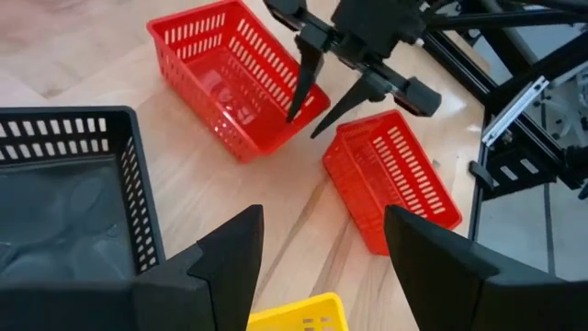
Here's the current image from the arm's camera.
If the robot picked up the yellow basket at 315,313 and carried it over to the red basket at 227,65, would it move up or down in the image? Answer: up
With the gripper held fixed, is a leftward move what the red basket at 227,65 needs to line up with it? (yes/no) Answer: no
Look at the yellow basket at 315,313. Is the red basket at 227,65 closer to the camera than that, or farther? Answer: farther
